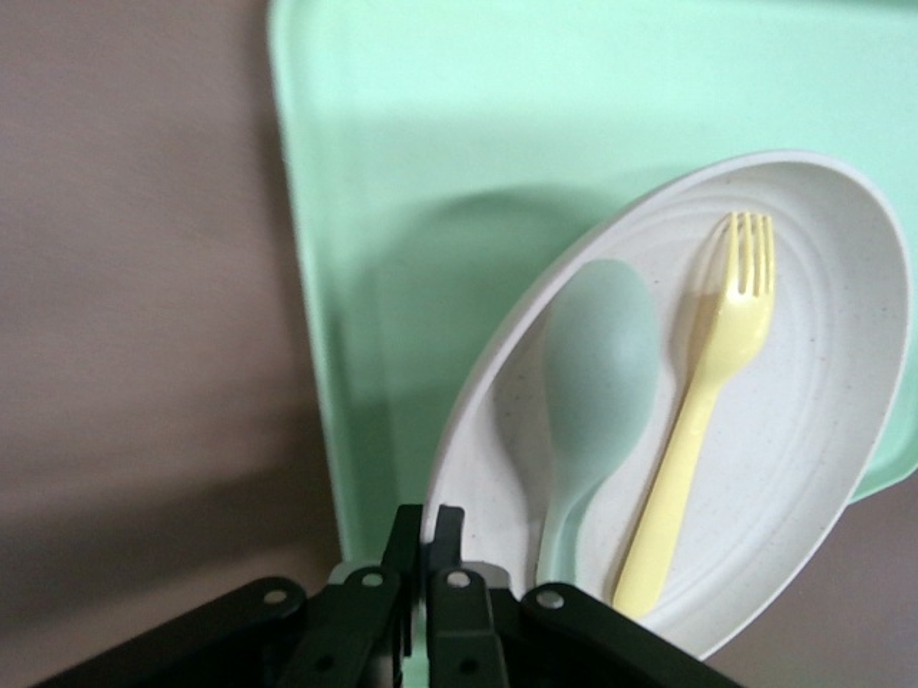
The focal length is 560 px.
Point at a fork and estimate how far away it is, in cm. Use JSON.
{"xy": [740, 323], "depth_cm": 16.7}
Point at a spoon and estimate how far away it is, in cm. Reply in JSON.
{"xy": [600, 328], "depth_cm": 14.5}
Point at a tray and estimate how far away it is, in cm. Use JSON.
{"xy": [464, 135], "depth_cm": 17.6}
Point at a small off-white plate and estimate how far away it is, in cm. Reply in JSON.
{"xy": [798, 422], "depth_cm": 20.7}
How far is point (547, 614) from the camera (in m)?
0.106
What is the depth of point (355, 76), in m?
0.159
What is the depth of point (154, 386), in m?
0.161
